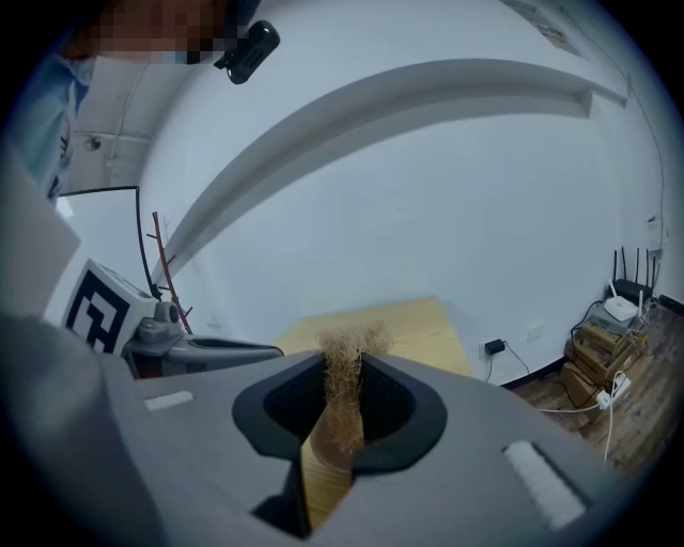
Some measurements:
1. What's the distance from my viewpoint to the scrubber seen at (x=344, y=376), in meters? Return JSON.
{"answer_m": 0.09}
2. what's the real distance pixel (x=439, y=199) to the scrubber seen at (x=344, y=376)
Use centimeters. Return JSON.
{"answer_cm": 55}
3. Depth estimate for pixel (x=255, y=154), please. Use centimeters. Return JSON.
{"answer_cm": 51}
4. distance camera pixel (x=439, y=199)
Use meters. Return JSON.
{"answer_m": 0.44}
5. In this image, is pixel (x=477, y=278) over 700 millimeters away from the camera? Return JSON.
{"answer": false}
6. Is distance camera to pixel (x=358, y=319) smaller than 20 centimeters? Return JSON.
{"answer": false}
